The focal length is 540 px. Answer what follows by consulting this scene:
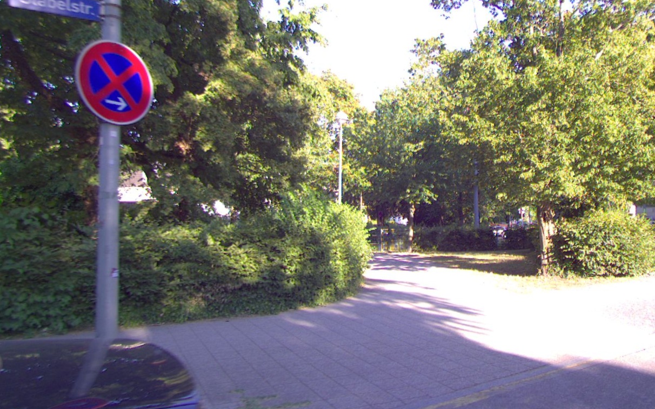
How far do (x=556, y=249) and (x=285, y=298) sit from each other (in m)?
7.89

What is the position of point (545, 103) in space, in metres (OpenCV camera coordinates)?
(4.60, -2.06, 10.99)

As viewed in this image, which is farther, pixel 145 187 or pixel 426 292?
pixel 426 292

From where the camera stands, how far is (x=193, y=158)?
11.4 m

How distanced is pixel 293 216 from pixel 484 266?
358 inches

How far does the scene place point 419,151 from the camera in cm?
2611

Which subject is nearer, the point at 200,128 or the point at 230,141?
the point at 200,128

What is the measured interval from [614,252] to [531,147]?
3576mm

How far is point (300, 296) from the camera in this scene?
32.4 feet

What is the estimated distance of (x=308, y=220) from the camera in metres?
10.4

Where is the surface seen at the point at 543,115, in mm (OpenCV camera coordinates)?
(4706, -1866, 11292)

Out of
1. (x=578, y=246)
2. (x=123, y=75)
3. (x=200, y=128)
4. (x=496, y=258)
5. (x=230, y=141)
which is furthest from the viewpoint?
(x=496, y=258)

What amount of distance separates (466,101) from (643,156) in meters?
4.54

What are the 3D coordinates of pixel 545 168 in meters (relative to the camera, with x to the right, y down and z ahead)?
(4.46, -0.71, 10.61)

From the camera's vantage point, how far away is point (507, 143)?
12.4 meters

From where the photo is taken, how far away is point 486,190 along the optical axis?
14184mm

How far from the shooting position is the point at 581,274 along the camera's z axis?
13.1 metres

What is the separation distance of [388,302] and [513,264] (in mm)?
9044

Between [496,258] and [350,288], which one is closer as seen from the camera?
[350,288]

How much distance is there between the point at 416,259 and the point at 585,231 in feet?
27.3

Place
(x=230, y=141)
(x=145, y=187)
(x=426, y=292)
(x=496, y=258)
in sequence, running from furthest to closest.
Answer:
(x=496, y=258), (x=230, y=141), (x=426, y=292), (x=145, y=187)

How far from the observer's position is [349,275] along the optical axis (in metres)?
11.7

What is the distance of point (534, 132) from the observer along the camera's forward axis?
1352 cm
